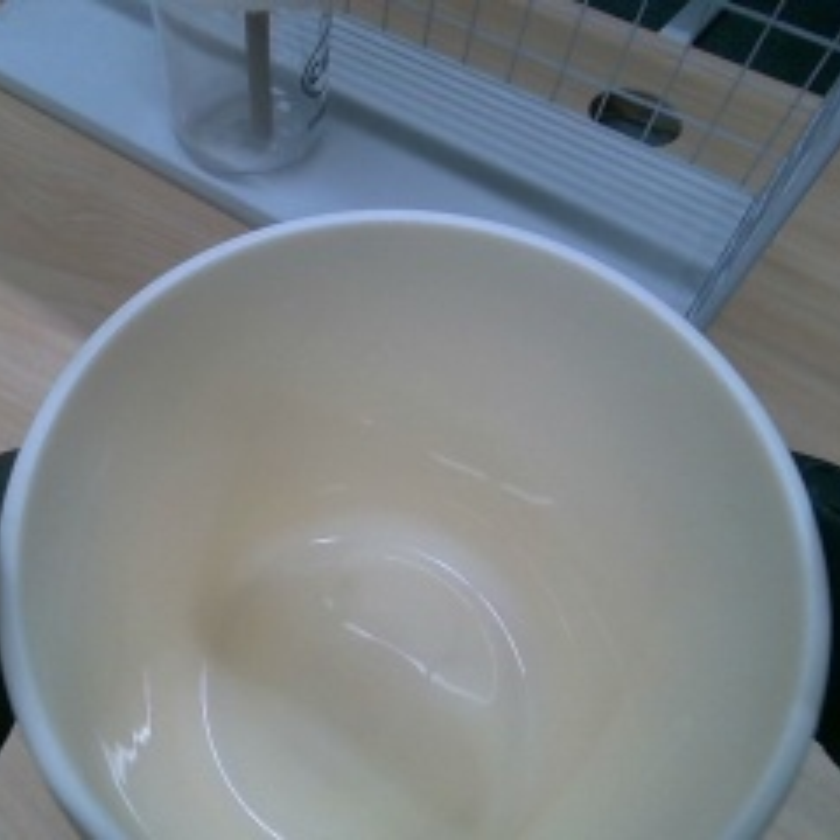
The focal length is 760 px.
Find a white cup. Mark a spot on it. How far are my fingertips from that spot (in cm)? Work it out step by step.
Where the fingertips would meet: pixel (377, 464), depth: about 11.2 cm
White cup: pixel (414, 603), depth: about 12.4 cm
Forward = object depth - fingertip depth = 12.4 - 11.2 = 1.2 cm
Right of the fingertips: about 0.7 cm
Down from the fingertips: about 2.4 cm
Total distance = sqrt(forward^2 + right^2 + down^2) = sqrt(1.2^2 + 0.7^2 + 2.4^2) = 2.8 cm
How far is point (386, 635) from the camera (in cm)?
12.1
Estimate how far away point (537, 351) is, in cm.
9.8
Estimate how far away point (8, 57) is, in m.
0.390
